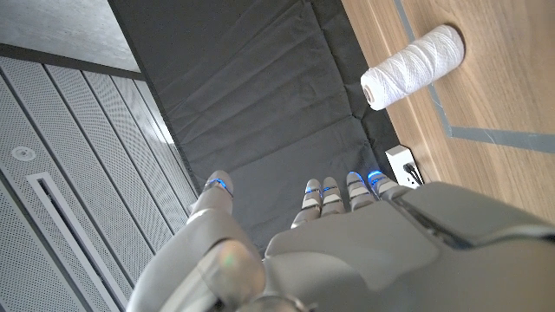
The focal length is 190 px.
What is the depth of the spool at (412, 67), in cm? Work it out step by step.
Real size ~ 4.8 cm
Edge pixels: (402, 50), (424, 86)
Apparent size = sqrt((424 - 402)**2 + (86 - 50)**2) = 42 px
Depth = focal length * real size / apparent size = 190 * 4.8 / 42 = 21.7 cm
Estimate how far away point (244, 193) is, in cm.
84.9
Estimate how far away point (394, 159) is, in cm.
53.3
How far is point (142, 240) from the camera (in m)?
1.27
